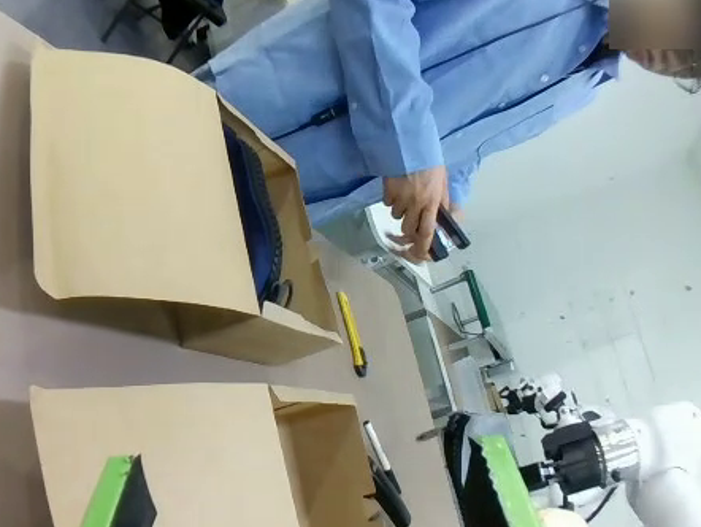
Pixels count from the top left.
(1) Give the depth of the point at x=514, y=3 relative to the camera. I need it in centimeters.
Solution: Approximately 71.5 centimeters
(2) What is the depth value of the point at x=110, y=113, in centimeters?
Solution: Approximately 40.6 centimeters
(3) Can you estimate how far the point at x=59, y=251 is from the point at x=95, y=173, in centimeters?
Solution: Approximately 7.2 centimeters
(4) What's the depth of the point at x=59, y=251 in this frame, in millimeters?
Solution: Approximately 337 millimeters
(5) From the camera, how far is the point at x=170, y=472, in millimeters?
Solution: Approximately 318 millimeters
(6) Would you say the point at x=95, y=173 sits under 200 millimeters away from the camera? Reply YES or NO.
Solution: NO
